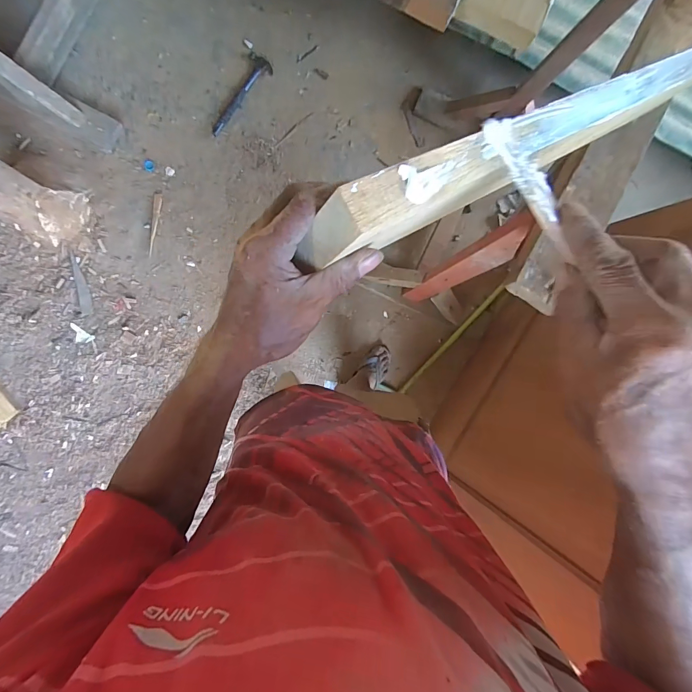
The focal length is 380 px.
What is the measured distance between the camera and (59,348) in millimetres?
1165

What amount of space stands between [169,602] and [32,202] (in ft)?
4.515

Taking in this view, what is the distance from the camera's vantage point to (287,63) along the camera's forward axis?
1.377 metres

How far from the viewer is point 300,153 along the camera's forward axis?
1.398 m

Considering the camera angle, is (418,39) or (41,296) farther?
(418,39)

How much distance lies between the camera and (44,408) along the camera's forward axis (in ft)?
3.807

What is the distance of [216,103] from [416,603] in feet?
5.251

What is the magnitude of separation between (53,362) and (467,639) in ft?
4.608

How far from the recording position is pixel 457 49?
1371 millimetres

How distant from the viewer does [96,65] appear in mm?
1267

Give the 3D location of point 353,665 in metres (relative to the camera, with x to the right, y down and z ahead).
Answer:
(0.002, 0.141, 0.173)

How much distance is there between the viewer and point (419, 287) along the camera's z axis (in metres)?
1.192

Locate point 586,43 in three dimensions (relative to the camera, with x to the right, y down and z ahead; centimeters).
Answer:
(61.5, -79.0, 103.9)

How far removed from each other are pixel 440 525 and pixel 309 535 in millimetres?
132

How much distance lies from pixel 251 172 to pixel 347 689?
1.482 m

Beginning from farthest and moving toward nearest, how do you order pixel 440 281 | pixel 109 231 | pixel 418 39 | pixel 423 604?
pixel 418 39
pixel 109 231
pixel 440 281
pixel 423 604

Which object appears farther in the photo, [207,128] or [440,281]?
[207,128]

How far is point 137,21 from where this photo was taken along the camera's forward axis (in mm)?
1315

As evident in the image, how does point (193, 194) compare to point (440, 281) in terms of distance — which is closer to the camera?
point (440, 281)

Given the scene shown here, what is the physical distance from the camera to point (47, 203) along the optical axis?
1129 mm

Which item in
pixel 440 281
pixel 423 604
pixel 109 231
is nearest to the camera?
pixel 423 604

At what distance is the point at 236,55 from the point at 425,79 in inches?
27.89

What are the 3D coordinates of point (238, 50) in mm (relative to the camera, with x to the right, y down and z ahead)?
(-403, -1095, 1346)
